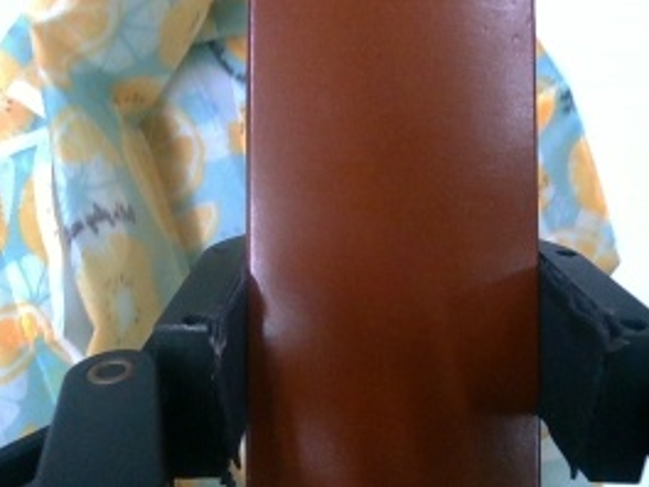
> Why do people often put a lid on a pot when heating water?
A lid keeps heat and steam in, so the water boils sooner.
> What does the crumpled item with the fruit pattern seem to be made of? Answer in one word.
Fabric
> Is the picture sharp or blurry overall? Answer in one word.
Blurry
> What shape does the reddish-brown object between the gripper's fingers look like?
It looks like a tall rectangle with straight sides.
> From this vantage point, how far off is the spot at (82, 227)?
6.3 inches
